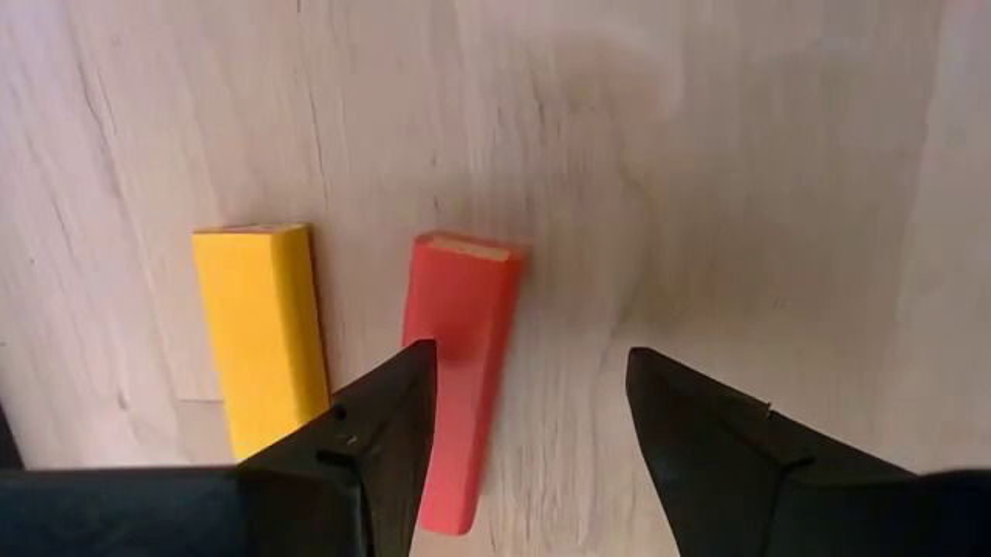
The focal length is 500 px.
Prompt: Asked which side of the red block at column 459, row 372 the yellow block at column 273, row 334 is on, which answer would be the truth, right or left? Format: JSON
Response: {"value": "left"}

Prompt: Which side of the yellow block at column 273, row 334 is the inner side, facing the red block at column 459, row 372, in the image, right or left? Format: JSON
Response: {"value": "right"}

